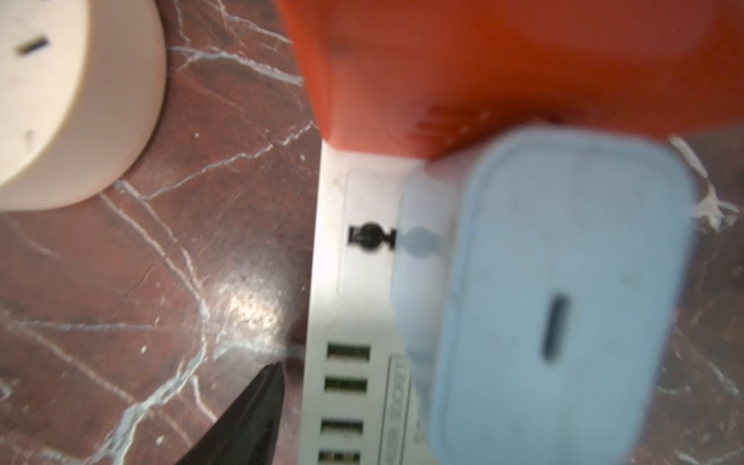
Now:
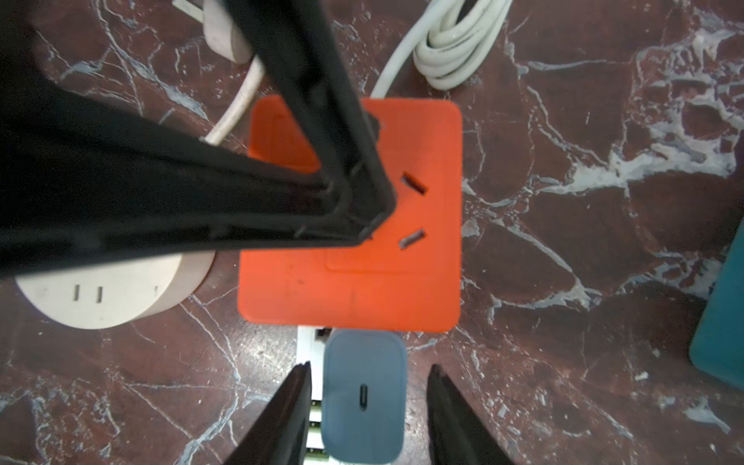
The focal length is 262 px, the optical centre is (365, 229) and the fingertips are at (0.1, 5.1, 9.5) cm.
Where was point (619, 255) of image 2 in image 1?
out of view
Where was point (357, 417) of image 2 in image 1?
[529, 377]
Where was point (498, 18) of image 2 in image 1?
out of view
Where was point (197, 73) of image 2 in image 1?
out of view
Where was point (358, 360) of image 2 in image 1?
[559, 227]
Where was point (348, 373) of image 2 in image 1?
[518, 265]
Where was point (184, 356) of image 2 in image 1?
[113, 280]
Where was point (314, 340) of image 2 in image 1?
[346, 244]
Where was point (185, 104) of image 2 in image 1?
out of view
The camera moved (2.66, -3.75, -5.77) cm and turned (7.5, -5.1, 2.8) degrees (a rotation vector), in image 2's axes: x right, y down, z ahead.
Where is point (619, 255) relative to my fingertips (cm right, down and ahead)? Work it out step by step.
In image 1: out of view, so can't triangulate
Estimated depth ≈ 15.4 cm
Right of the camera = (x - centre x) × depth / focal length = (619 - 365) × 15.4 / 262 = 14.9 cm
Down from the camera = (y - centre y) × depth / focal length = (255 - 229) × 15.4 / 262 = 1.5 cm
Offset = (right, down, depth) - fingertips = (14.9, 1.5, 15.4) - (0.1, 5.1, 9.5) = (14.8, -3.6, 5.9) cm
If I closed now, would that point be between the fingertips? no
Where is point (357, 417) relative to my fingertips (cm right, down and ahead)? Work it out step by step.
In image 1: (529, 377)
Lens distortion: small
Corrected for the turn = (529, 377) rotated by (-7.5, 5.1, -2.8) degrees = (590, 428)
Shift in x = 590 - 357 = 233 px
Pixels from centre = 590 - 365 = 225 px
Depth = (focal length × move right - pixels from centre × move ahead) / shift = (262 × 2.66 - 225 × (-5.77)) / 233 = (696.92 - (-1298.25)) / 233 = 1995.17 / 233 = 8.6 cm
Right of the camera ≈ -0.3 cm
Down from the camera ≈ 5.8 cm
Offset = (right, down, depth) - fingertips = (-0.3, 5.8, 8.6) - (0.1, 5.1, 9.5) = (-0.4, 0.7, -0.9) cm
If I closed now, would that point be between the fingertips? yes
